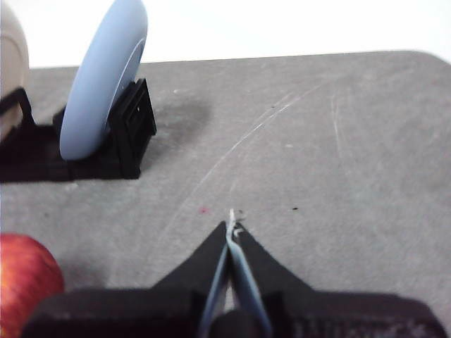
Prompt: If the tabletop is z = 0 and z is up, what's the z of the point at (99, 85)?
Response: It's 120 mm up.

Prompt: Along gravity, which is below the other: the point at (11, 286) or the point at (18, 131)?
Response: It's the point at (18, 131).

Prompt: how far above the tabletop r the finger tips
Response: I'd estimate 117 mm.

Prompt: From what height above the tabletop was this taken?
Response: It's 214 mm up.

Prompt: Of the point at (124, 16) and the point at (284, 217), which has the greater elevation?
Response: It's the point at (124, 16).

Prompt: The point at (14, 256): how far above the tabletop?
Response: Its height is 64 mm.

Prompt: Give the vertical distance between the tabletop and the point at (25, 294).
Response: Its height is 53 mm.

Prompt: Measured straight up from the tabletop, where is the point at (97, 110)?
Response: Its height is 97 mm.

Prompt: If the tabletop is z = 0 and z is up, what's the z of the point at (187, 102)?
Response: It's 0 mm up.

